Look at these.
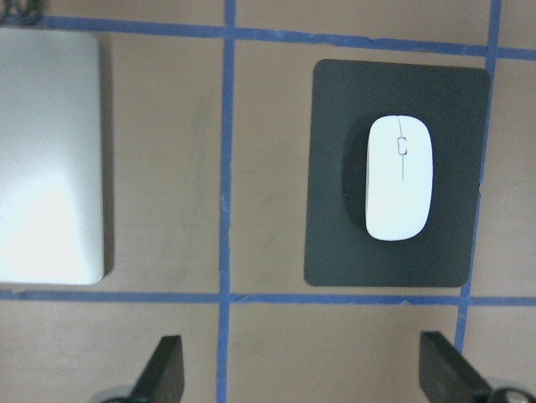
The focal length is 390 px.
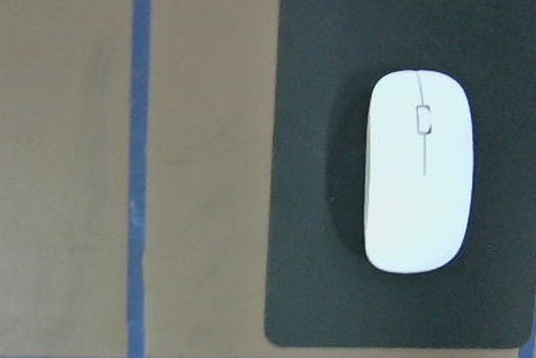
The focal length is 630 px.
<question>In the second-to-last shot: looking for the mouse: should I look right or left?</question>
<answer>right</answer>
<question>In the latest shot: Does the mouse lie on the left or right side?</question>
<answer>right</answer>
